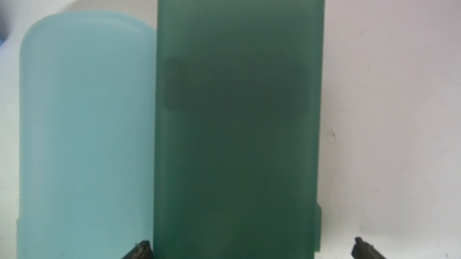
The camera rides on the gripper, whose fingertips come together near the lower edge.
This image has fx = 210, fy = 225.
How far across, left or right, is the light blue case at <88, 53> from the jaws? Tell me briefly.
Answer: 8.4 cm left, approximately.
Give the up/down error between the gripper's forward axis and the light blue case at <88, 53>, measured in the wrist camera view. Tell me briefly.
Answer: Just 7.5 cm up.
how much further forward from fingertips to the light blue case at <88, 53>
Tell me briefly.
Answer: Approx. 5.0 cm.
